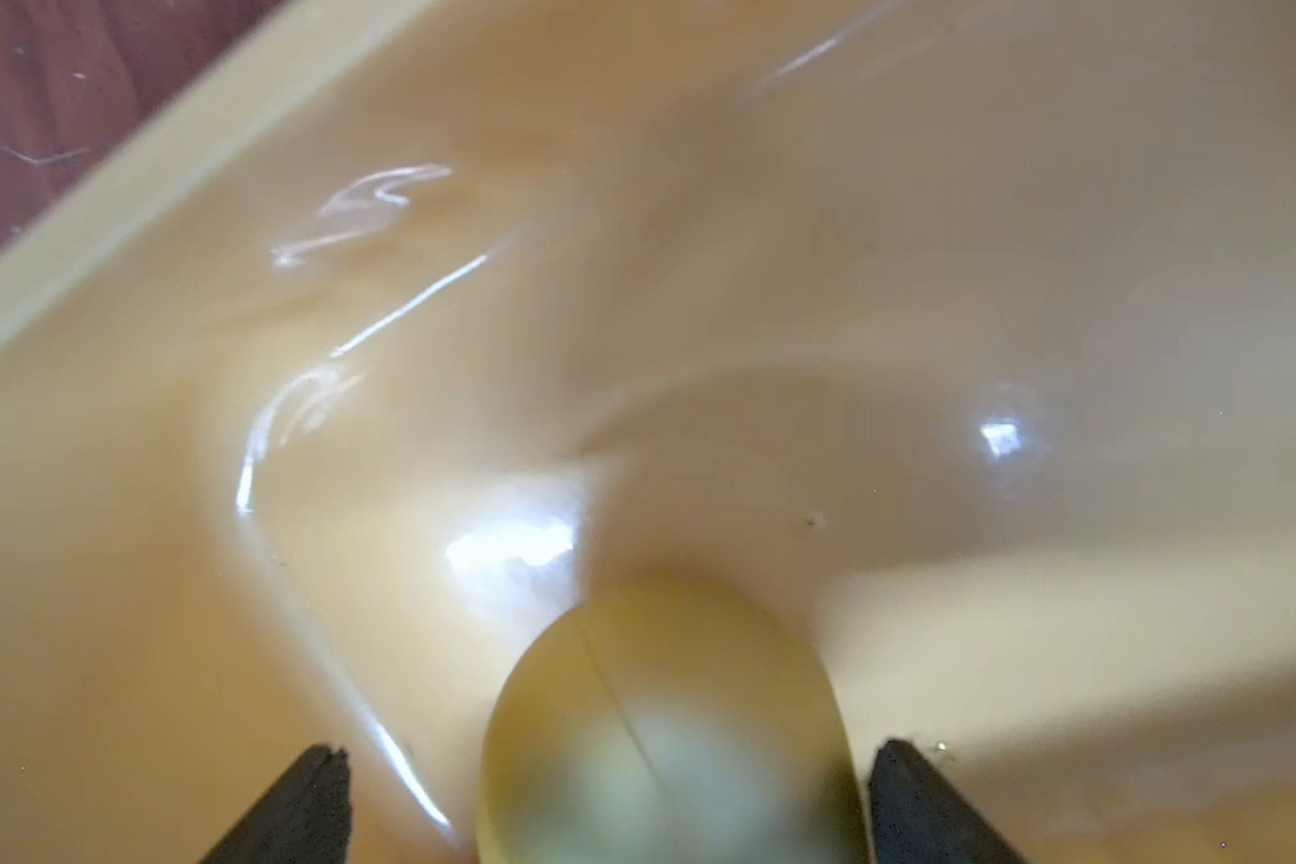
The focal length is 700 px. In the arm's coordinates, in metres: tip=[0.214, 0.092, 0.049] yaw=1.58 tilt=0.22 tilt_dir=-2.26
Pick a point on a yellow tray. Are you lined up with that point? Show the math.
Yellow tray: at (947, 207)
Where the gripper would land: (654, 603)
Gap right in the image: about 0.042 m
Gap up in the image: about 0.069 m
Image right, in the arm's axes = (cos(yaw), sin(yaw)) = (cos(1.58), sin(1.58)) = (-0.009, 1.000)
Image up, in the arm's axes = (-sin(yaw), cos(yaw)) = (-1.000, -0.009)
Move = gap right * image right + gap up * image up = 0.042 * (-0.009, 1.000) + 0.069 * (-1.000, -0.009) = (-0.069, 0.041) m
Target = tip + move = (0.214, 0.092) + (-0.069, 0.041) = (0.145, 0.133) m
Length of the move = sqrt((-0.069)^2 + 0.041^2) = 0.080 m
Lined up (within 0.02 m)? 0.080 >= 0.02, so no
